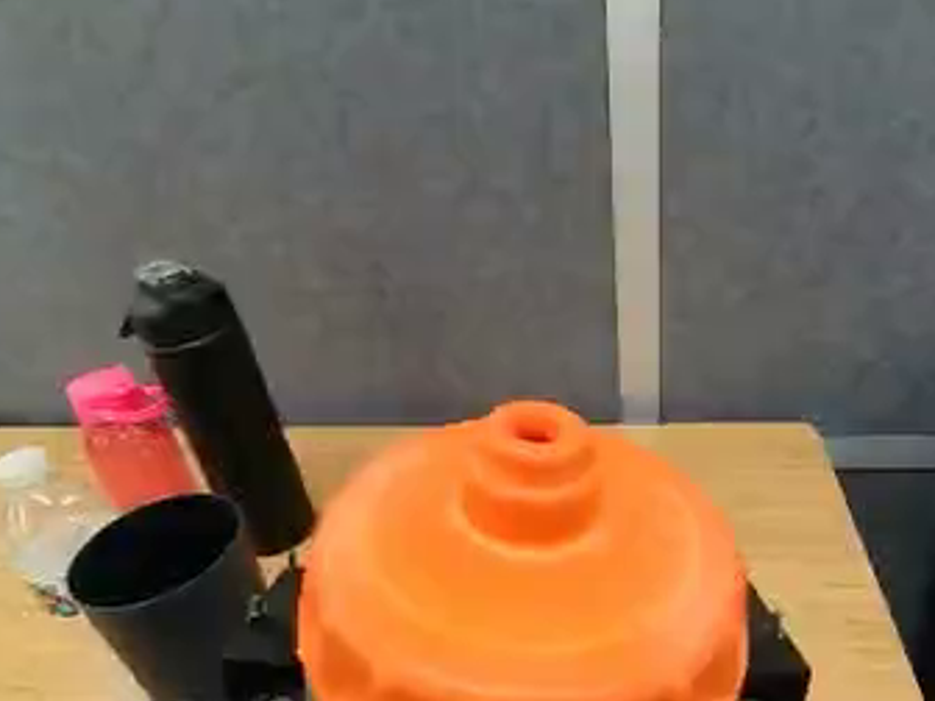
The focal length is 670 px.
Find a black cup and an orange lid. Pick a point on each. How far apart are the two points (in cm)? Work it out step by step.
Black cup: pixel (165, 563), depth ≈ 40.0 cm
Orange lid: pixel (524, 602), depth ≈ 8.7 cm
Difference across the image ≈ 22.1 cm
Depth difference = 40.0 − 8.7 = 31.3 cm
Straight-line distance = √(difference across the image² + depth difference²) = √(22.1² + 31.3²) = 38.3 cm
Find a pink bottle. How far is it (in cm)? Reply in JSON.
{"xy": [129, 438], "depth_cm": 53.1}
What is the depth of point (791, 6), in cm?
50.9
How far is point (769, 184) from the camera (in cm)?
58.2
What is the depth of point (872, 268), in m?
0.608
